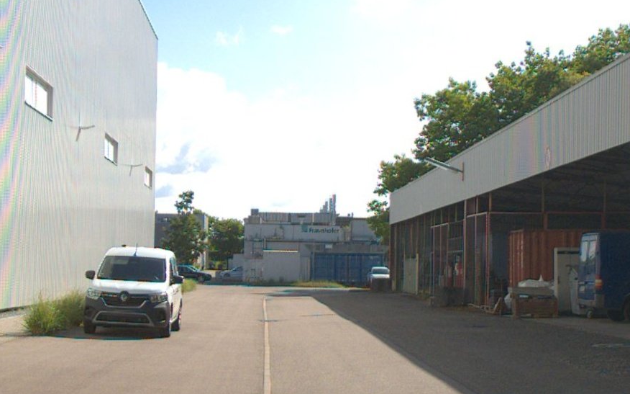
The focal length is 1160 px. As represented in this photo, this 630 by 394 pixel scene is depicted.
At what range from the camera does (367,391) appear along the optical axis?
575 inches

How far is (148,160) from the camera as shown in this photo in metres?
66.7

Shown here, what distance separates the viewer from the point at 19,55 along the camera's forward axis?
31.5m

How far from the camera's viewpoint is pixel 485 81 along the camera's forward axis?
7835 cm

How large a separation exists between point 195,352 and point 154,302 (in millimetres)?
3189

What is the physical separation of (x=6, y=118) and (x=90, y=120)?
14310mm

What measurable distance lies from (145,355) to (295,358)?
101 inches

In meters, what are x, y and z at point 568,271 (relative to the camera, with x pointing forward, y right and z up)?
(34.96, 7.59, -2.14)

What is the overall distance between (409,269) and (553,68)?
23187mm

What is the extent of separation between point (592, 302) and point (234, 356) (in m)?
13.6

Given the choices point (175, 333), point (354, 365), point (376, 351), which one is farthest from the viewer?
point (175, 333)

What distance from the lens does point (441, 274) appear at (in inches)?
2053

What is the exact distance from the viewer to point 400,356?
19956 mm

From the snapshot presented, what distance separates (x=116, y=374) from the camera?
52.9 ft

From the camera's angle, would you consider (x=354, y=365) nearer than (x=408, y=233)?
Yes

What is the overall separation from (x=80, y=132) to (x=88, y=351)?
23056 millimetres

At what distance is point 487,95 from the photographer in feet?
257

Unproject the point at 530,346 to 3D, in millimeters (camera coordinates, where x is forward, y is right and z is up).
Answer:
(21781, 4039, -2672)

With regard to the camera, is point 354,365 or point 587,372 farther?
point 354,365

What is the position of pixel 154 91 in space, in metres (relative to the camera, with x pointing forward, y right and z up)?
(68.98, -9.50, 5.94)

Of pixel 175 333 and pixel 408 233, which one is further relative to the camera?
pixel 408 233

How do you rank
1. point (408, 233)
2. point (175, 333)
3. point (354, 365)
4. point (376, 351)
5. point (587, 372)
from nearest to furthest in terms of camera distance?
1. point (587, 372)
2. point (354, 365)
3. point (376, 351)
4. point (175, 333)
5. point (408, 233)

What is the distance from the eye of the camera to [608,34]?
263 feet
